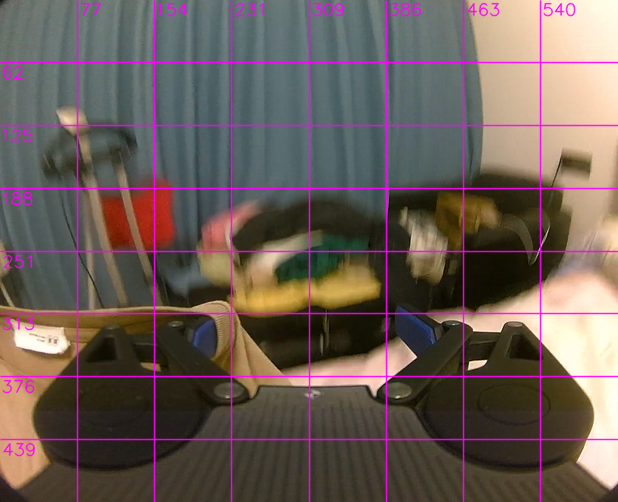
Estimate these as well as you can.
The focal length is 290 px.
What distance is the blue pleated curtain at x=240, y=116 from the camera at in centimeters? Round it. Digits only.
113
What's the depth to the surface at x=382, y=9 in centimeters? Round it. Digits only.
110
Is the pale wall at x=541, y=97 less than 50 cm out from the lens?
No
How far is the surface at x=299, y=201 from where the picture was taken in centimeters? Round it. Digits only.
95
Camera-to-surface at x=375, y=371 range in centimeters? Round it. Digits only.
33
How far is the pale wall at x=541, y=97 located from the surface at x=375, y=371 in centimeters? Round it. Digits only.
144
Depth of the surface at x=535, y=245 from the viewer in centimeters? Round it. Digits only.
77
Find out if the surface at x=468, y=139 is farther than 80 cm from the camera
Yes
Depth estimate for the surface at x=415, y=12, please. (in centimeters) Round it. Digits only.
112
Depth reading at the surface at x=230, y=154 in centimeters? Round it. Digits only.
116
